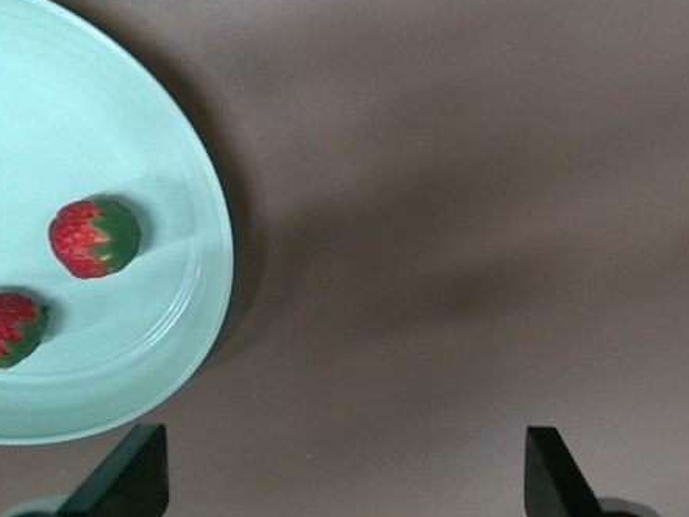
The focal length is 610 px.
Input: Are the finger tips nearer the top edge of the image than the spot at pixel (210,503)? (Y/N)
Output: Y.
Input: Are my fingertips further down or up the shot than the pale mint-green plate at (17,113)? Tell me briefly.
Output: In the shot, the fingertips appear further down.
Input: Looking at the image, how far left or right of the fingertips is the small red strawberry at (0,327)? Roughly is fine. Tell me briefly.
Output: 14 cm to the left or so.
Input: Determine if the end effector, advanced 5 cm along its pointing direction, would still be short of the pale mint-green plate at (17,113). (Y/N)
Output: Y
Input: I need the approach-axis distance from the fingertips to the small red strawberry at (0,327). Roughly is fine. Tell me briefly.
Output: About 8 cm along the axis.
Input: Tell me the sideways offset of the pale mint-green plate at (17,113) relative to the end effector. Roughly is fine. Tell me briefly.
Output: That's 13 cm to the left.
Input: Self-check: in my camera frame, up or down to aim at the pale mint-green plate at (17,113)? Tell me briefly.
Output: The gripper should go up.
